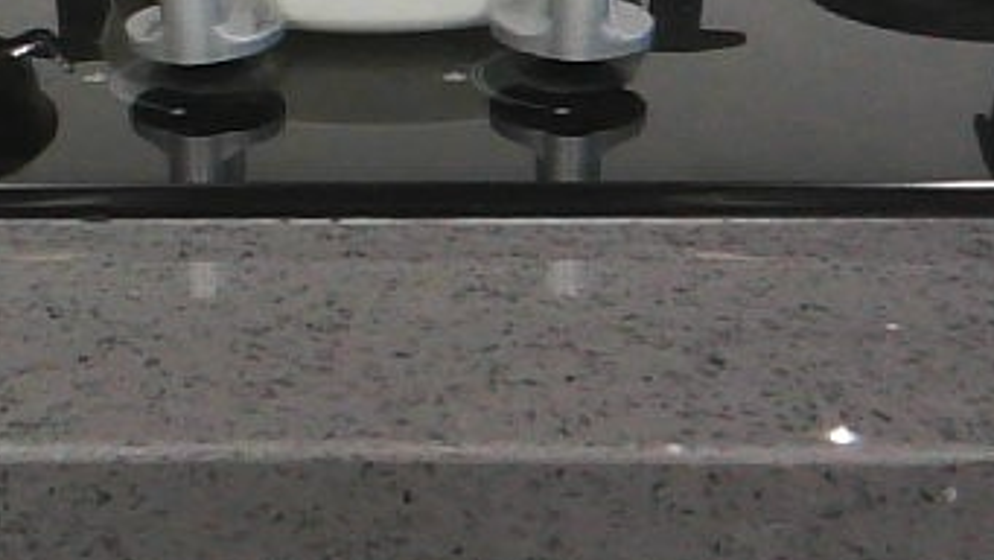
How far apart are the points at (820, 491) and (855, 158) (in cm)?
66.8
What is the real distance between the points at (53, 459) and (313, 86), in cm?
18.6
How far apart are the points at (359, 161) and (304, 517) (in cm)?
63.5
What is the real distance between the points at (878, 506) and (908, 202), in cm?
9.7
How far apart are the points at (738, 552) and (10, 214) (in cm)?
16.8
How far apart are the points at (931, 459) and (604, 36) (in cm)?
14.7
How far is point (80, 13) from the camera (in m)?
0.556
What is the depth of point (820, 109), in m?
0.843
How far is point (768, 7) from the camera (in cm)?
81.8
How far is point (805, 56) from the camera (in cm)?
83.1
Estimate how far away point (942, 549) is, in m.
0.237
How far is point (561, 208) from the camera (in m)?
0.311
